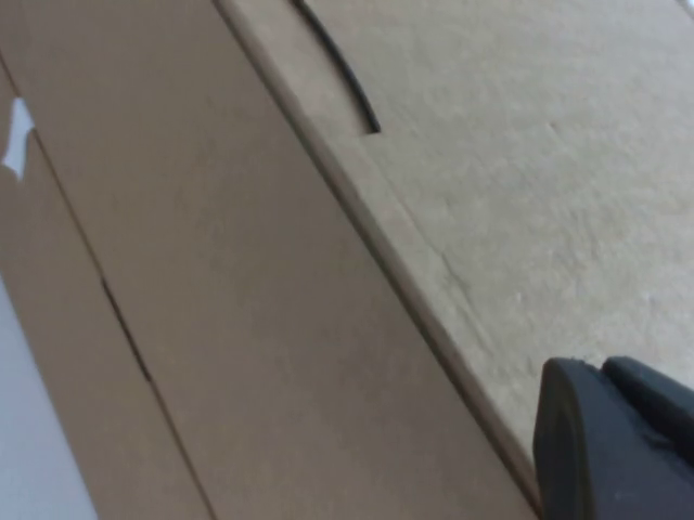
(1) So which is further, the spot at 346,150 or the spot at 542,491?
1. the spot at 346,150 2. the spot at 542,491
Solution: 1. the spot at 346,150
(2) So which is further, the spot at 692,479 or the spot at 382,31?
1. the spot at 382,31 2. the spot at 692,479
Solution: 1. the spot at 382,31
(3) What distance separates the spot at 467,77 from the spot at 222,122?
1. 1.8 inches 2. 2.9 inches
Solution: 2. 2.9 inches
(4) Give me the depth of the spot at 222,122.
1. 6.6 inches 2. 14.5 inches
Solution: 1. 6.6 inches
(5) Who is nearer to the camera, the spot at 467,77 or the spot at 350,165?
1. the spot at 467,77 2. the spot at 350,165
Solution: 2. the spot at 350,165
